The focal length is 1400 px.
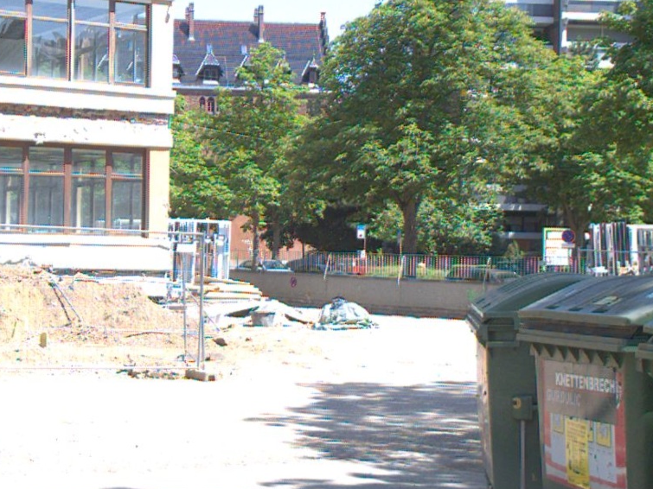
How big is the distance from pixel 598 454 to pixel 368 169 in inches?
1819

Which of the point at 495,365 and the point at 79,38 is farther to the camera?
the point at 79,38

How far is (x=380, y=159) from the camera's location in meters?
50.0

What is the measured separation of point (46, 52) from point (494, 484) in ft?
138

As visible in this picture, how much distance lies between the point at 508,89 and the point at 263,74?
12.7m

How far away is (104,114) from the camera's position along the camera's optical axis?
132 feet

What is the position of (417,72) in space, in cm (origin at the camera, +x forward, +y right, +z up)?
(5105, 321, 591)

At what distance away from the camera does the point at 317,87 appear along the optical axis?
2161 inches

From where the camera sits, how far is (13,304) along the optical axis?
27.3 meters

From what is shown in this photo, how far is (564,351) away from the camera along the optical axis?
7046mm

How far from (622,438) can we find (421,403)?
9.64 metres

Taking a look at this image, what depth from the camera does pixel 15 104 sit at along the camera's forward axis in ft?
127

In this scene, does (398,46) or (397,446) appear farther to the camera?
(398,46)

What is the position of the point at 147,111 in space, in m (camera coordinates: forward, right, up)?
(41.00, -5.26, 3.78)

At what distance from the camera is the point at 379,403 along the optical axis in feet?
52.6

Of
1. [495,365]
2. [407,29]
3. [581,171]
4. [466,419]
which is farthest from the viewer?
[581,171]

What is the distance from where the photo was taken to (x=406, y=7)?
4949 cm

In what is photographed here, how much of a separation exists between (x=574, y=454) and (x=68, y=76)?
1350 inches

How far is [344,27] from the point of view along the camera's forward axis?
179 ft

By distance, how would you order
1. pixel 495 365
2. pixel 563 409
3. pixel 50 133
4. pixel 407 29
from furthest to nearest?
pixel 407 29
pixel 50 133
pixel 495 365
pixel 563 409

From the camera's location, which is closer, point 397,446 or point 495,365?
point 495,365

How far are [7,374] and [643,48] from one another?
28513 millimetres

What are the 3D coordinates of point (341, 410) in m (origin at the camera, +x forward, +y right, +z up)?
(15.04, 0.15, -1.69)
